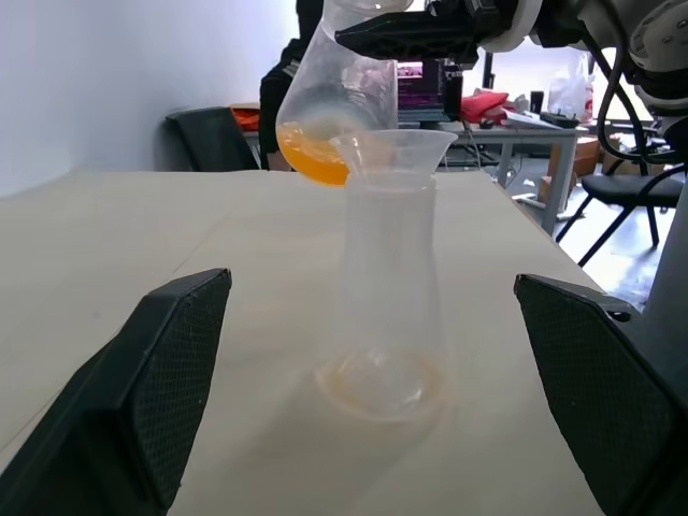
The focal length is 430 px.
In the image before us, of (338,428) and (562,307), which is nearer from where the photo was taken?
(562,307)

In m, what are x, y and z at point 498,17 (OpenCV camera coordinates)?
(0.093, -0.143, 0.248)

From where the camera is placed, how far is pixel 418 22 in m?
0.244

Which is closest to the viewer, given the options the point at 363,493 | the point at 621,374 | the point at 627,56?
the point at 621,374

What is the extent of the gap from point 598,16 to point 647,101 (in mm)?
81

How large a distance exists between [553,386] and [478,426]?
0.140m

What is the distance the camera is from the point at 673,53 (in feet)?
0.848

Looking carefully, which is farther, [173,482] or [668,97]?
[668,97]

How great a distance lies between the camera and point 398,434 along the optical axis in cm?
20.9

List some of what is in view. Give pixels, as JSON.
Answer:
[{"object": "orange liquid", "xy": [311, 160]}, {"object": "bottle", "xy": [381, 300]}, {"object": "funnel", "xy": [391, 152]}]

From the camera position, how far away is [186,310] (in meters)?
0.075

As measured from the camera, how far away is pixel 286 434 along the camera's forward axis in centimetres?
21.0

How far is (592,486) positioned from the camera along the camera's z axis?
0.074 metres

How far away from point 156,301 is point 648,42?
1.063 ft

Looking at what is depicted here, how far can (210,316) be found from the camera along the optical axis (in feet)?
0.286

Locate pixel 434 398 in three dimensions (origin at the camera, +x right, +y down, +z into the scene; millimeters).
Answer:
(51, 77, 231)

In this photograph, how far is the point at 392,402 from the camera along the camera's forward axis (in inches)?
8.98

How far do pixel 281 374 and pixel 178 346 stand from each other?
0.186 meters
